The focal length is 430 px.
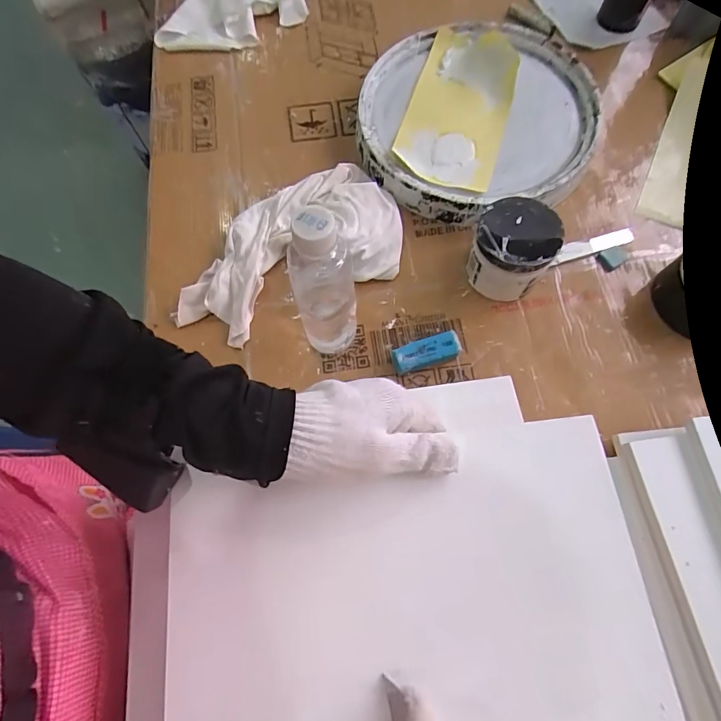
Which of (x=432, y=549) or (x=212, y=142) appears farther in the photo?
(x=212, y=142)

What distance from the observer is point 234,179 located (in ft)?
1.789

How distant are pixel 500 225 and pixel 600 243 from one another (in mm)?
147

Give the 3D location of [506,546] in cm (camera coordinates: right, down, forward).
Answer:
(9.2, 11.7, 27.4)

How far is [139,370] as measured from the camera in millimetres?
230

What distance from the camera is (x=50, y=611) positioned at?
0.274 m

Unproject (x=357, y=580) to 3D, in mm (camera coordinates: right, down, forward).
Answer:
(-2, 138, 274)

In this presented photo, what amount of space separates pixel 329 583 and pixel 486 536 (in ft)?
0.341

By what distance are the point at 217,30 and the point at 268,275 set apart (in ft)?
1.224

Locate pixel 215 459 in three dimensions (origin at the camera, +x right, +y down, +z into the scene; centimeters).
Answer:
(-8.5, 5.8, 25.4)

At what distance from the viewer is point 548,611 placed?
261 mm

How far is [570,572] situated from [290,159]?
56.4 centimetres

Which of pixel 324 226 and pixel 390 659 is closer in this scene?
pixel 390 659

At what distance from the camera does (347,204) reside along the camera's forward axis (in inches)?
18.92

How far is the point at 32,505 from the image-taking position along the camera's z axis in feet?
1.055

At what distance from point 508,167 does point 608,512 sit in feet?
1.261

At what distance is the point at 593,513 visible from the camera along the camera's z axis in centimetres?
27.6

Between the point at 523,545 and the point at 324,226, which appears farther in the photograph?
the point at 324,226

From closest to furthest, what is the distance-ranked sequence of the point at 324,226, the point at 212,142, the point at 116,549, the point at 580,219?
the point at 324,226 < the point at 116,549 < the point at 580,219 < the point at 212,142

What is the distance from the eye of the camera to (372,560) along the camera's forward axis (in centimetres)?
27.7

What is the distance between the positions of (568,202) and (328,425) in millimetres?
432

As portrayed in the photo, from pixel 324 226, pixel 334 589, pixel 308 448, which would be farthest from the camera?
pixel 324 226

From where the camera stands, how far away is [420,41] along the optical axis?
1.811 feet
